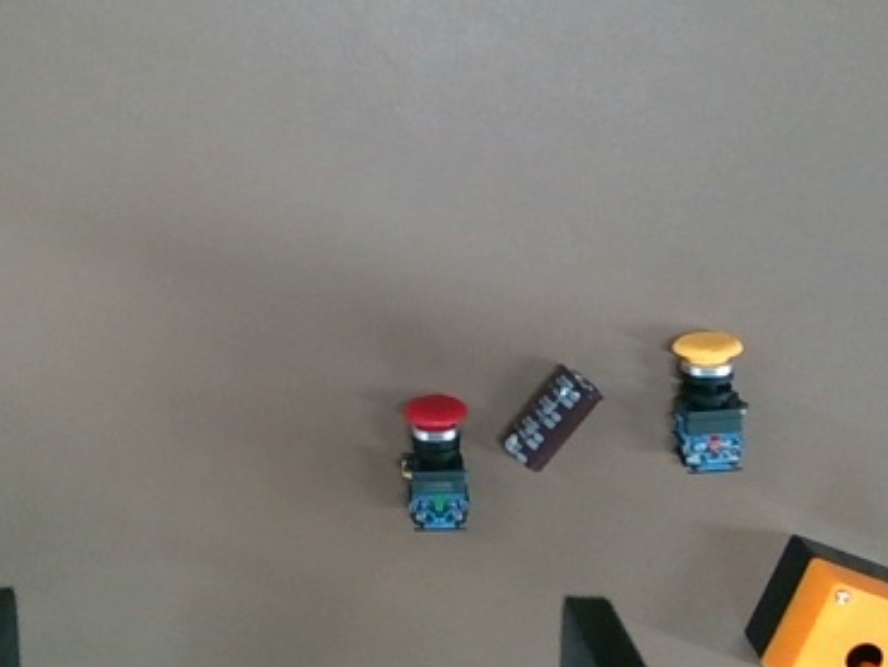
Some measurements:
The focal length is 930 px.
Are my fingertips within 100 centimeters of the red-capped button? Yes
